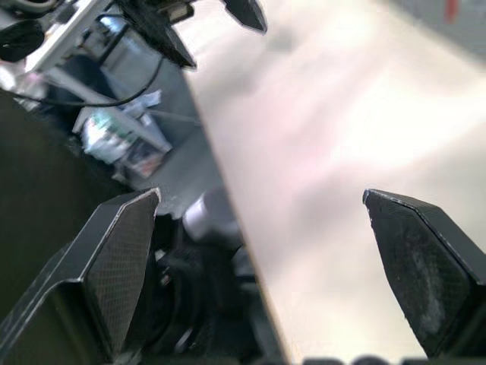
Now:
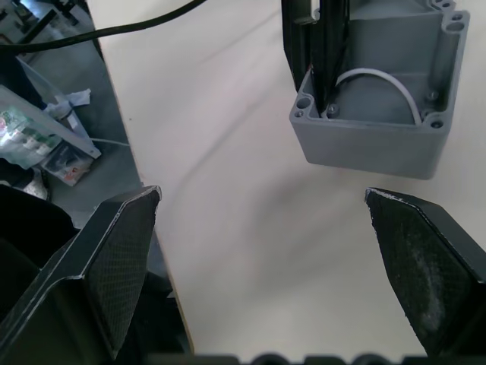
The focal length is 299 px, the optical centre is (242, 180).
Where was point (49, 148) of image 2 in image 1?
[129, 144]
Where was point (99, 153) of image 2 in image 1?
[170, 147]
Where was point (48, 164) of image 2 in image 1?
[128, 158]
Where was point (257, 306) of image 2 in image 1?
[312, 236]
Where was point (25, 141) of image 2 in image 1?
[109, 139]
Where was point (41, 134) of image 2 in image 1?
[122, 131]
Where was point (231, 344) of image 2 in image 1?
[290, 267]
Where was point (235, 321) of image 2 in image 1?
[294, 249]
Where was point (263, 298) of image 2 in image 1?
[317, 229]
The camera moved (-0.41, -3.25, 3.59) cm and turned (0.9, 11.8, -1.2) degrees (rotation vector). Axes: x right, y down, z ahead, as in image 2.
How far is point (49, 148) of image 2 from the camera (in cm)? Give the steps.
Same point in image 1: (129, 144)
Lens distortion: small
With the camera's turn undone = (129, 144) rotated by (-0.9, -11.8, 1.2) degrees = (53, 142)
Shift in y = 142 - 148 = -6 px, too small to triangulate
Estimated depth ≈ 125.7 cm
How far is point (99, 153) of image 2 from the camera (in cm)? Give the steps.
Same point in image 1: (170, 147)
Lens distortion: small
With the camera's turn undone = (170, 147) rotated by (-0.9, -11.8, 1.2) degrees = (101, 147)
Shift in y = 147 - 153 = -6 px, too small to triangulate
Estimated depth ≈ 141.3 cm
